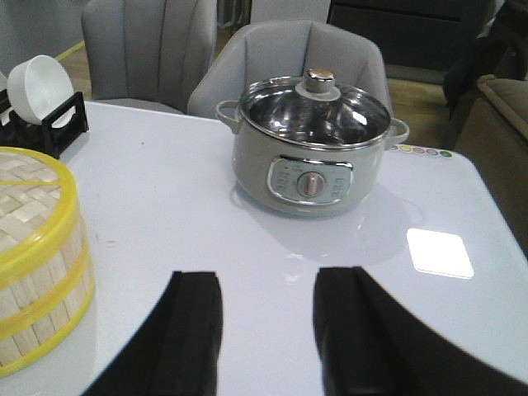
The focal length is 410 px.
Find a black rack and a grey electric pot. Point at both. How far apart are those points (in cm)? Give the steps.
Black rack: pixel (46, 139), depth ≈ 66.6 cm
Grey electric pot: pixel (289, 162), depth ≈ 56.5 cm
Offset across the image ≈ 39.0 cm
Depth offset = 66.6 - 56.5 = 10.1 cm
Total distance = sqrt(offset across the image^2 + depth offset^2) = sqrt(39.0^2 + 10.1^2) = 40.3 cm
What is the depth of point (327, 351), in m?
0.087
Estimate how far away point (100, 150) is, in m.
0.746
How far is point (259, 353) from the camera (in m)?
0.447
